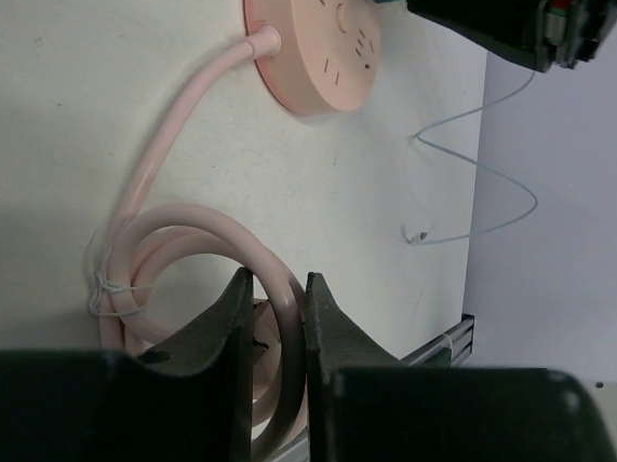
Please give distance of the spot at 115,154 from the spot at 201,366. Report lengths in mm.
117 millimetres.

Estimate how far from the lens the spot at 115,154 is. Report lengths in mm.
156 millimetres.

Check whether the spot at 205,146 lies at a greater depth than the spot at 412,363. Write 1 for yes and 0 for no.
0

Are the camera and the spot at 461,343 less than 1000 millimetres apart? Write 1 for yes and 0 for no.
1

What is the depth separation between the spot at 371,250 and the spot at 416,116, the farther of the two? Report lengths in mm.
64 millimetres.

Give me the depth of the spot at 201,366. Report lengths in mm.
66 millimetres.

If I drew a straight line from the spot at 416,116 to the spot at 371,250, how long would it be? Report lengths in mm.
157 millimetres.

